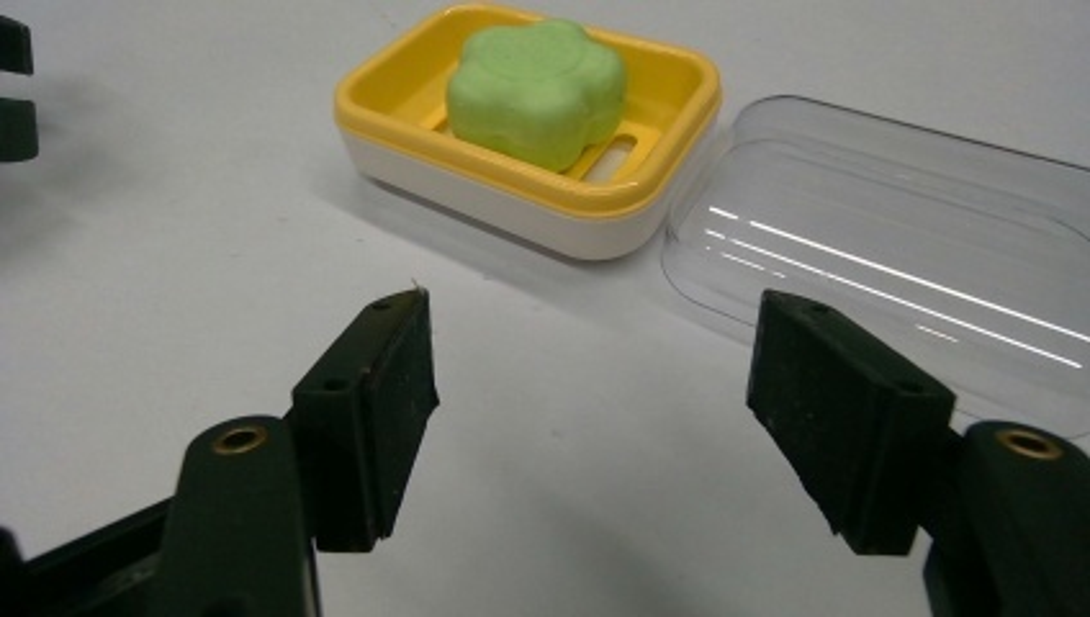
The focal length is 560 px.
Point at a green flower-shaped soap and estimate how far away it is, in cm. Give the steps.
Pixel: (536, 88)
Edge pixels: (461, 61), (621, 117)
Size in the image = √((621 − 461)² + (117 − 61)²) = 170 px
Real size ≈ 6.1 cm
Depth = focal length × real size ÷ size in the image = 560 × 6.1 ÷ 170 = 20.1 cm
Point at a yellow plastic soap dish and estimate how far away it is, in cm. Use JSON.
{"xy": [587, 212], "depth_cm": 17.0}
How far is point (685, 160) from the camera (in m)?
0.18
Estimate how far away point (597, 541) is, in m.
0.14
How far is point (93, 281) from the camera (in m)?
0.21
